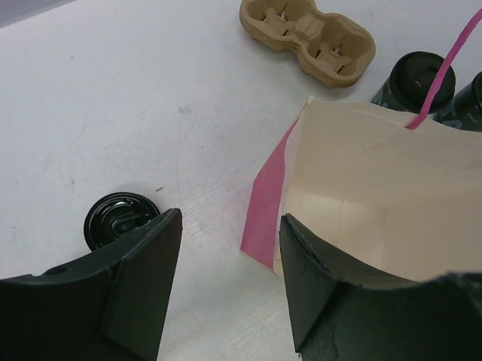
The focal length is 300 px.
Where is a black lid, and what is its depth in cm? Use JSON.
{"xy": [418, 79], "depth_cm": 38.5}
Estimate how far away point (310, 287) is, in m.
0.084
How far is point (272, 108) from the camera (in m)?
0.474
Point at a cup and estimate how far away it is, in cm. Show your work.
Pixel: (119, 218)
Endpoints: (84, 232), (147, 198)
Size in the image = √((147 - 84)² + (232 - 198)²) = 72 px
Actual size ≈ 8.5 cm
Distance from the camera = focal length · actual size / size in the image = 300 · 8.5 / 72 = 35.4 cm
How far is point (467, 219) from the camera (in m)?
0.302
